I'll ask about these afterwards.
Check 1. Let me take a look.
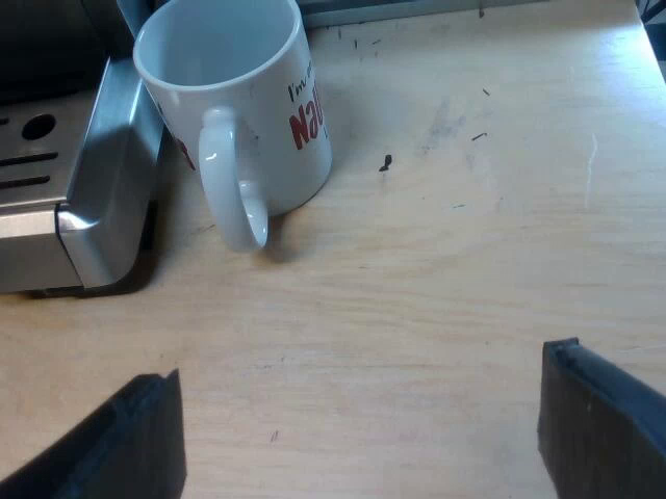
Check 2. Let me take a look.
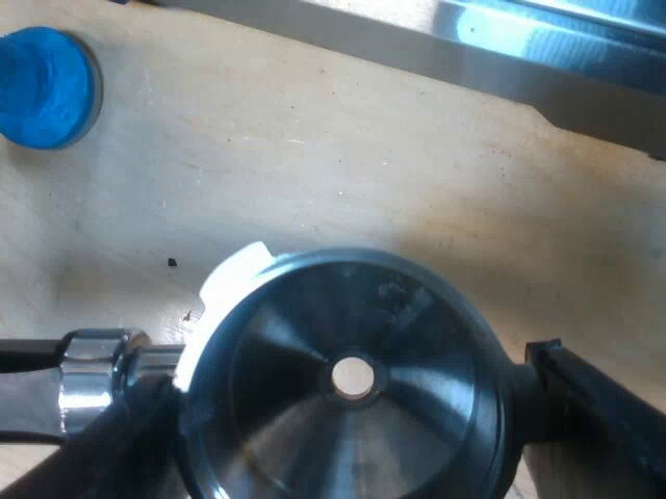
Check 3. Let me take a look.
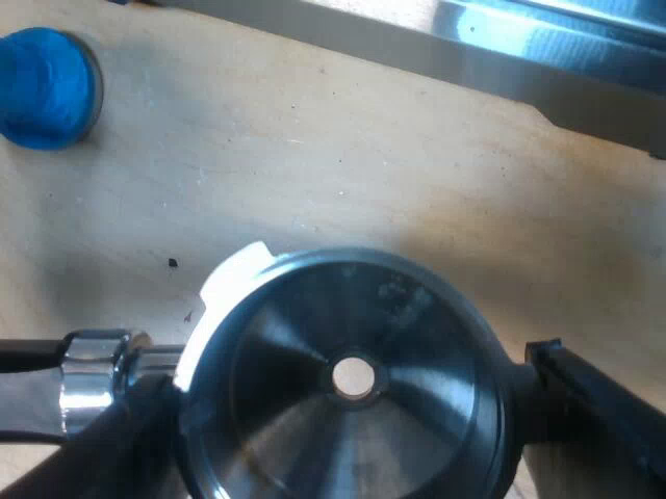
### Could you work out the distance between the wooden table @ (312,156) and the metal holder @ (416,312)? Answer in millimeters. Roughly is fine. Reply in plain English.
distance from the wooden table @ (312,156) to the metal holder @ (416,312) is roughly 141 millimeters

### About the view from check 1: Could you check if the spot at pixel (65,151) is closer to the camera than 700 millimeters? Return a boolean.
True

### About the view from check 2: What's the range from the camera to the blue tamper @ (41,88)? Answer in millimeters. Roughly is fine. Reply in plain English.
The blue tamper @ (41,88) is at a depth of 253 millimeters.

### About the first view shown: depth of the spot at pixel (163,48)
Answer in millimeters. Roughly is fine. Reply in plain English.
The spot at pixel (163,48) lies at roughly 320 millimeters from the camera.

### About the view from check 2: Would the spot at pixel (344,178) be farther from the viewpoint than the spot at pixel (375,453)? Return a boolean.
True

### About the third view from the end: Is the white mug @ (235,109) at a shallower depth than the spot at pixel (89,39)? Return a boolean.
True

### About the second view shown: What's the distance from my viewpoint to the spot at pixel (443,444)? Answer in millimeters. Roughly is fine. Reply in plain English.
The spot at pixel (443,444) has a depth from the camera of 127 millimeters.

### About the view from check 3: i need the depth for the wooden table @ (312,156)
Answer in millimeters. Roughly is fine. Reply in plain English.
Relative to the camera, the wooden table @ (312,156) sits at a depth of 255 millimeters.

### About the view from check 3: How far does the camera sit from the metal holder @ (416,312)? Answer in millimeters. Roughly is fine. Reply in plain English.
The metal holder @ (416,312) sits 127 millimeters from the camera.

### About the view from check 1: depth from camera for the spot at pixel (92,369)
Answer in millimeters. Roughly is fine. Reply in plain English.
The spot at pixel (92,369) has a depth from the camera of 319 millimeters.

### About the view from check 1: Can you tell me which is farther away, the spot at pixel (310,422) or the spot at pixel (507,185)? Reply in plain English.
Of the spot at pixel (310,422) and the spot at pixel (507,185), the one farther from the camera is the spot at pixel (507,185).

